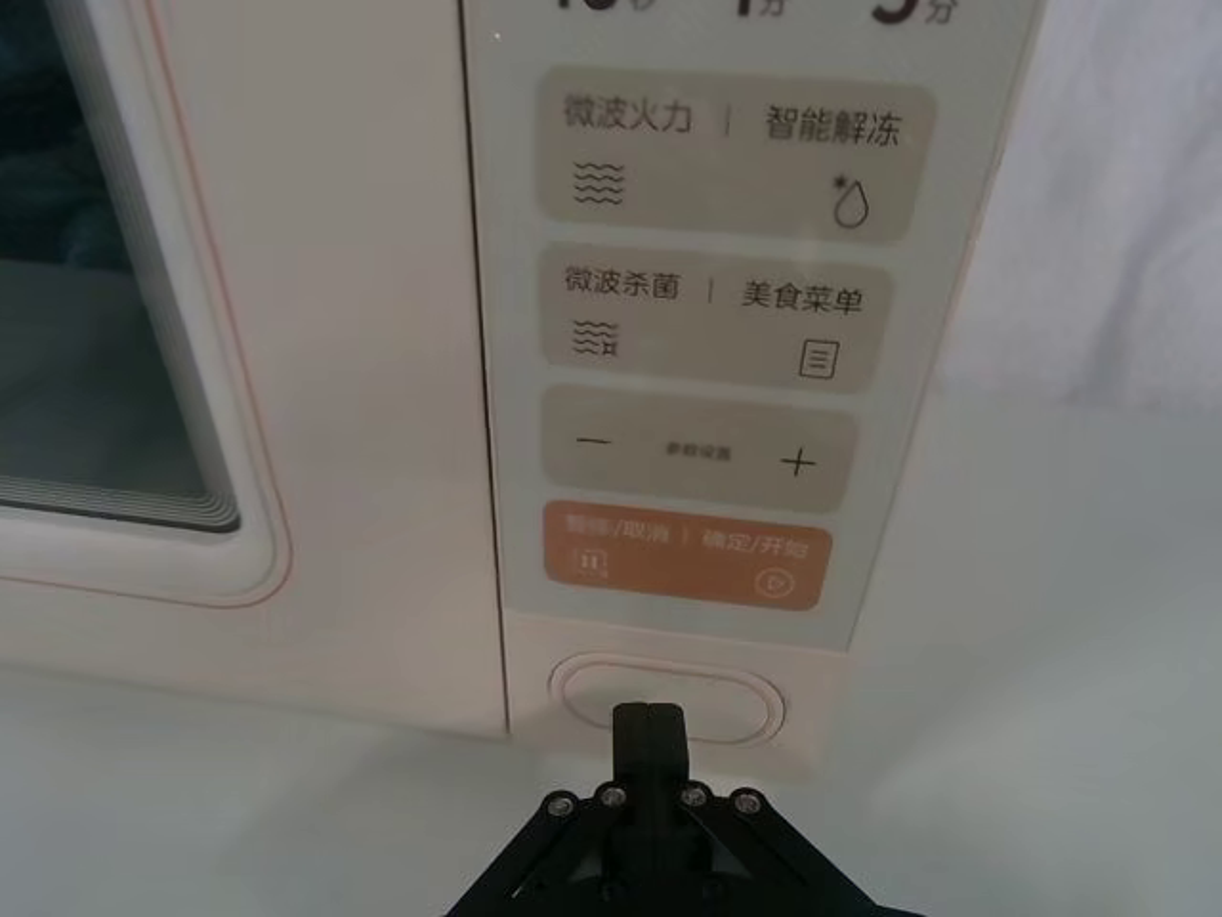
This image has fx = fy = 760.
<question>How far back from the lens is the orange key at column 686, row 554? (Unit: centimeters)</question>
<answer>Roughly 15.8 centimeters.</answer>
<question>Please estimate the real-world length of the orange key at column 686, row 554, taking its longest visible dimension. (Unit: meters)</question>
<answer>Estimated 0.059 meters.</answer>
